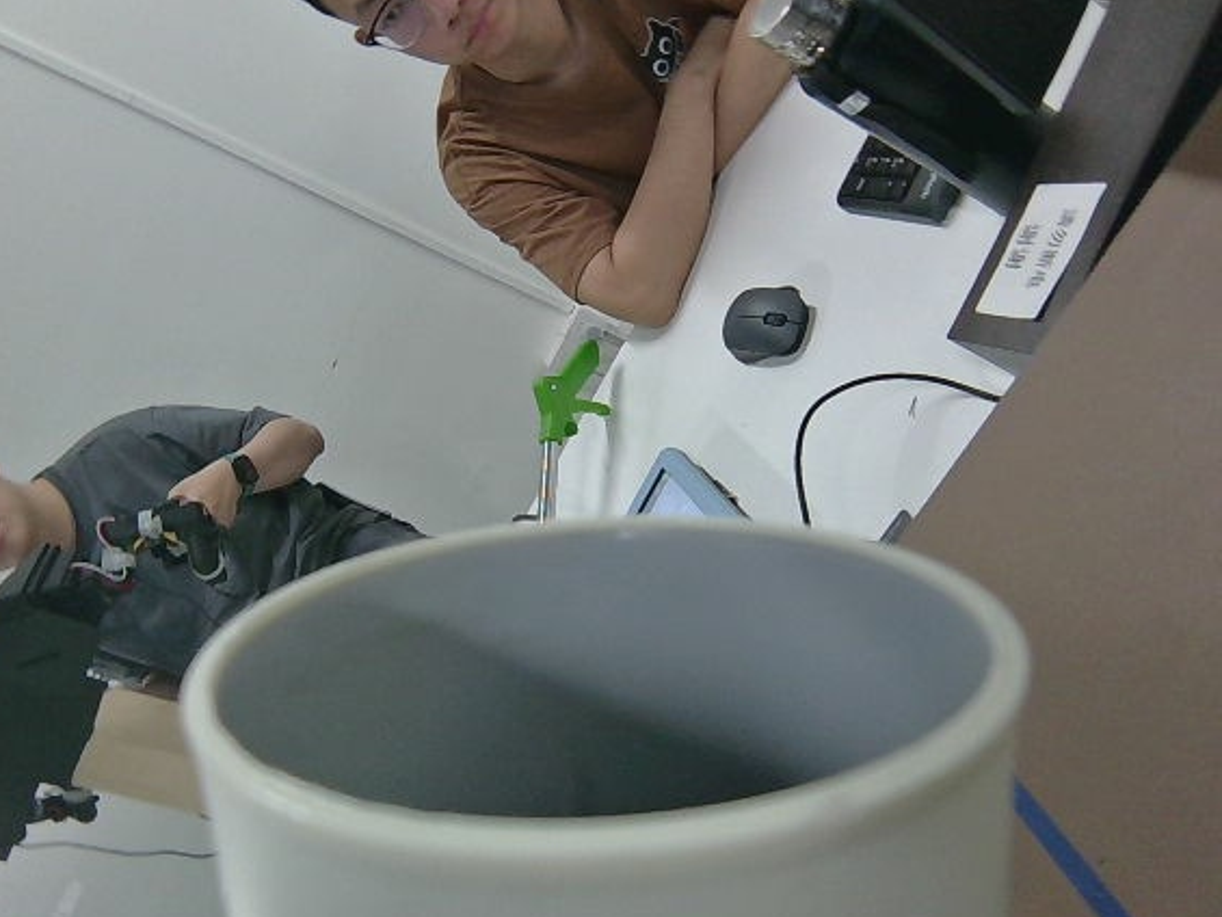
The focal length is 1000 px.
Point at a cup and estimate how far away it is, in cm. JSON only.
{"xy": [623, 766], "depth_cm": 14.8}
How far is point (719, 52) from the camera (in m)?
1.086
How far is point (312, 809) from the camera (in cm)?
7.9
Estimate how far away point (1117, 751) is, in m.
0.388
